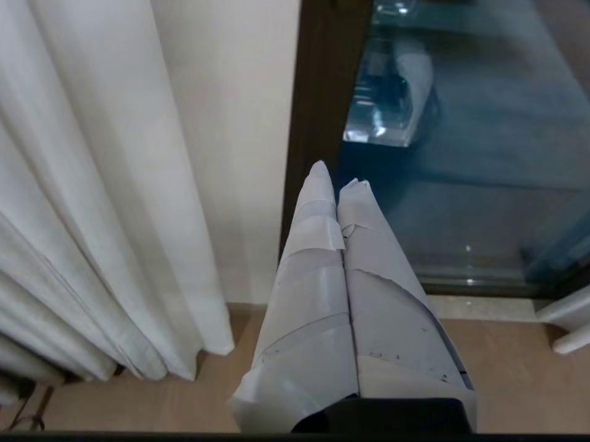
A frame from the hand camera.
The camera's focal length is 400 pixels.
What's the distance from my viewpoint to the spot at (450, 254)? No need to be exact. Don't use digits.

one hundred twenty-five centimetres

Need the camera-distance difference: the spot at (47, 411) minus the spot at (401, 146). No need to be exact. Don't use digits.

twenty-nine centimetres

Depth order question: does the spot at (522, 298) come after the spot at (579, 242) going away from the camera?

yes

